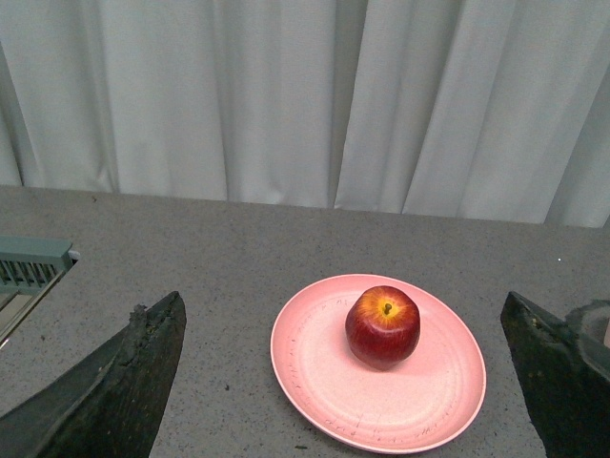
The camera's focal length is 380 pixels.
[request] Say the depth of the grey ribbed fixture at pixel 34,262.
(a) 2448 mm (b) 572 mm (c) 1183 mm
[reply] b
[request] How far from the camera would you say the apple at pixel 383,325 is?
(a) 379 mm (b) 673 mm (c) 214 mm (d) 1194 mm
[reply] a
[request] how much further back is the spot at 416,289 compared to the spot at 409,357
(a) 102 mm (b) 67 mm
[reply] b
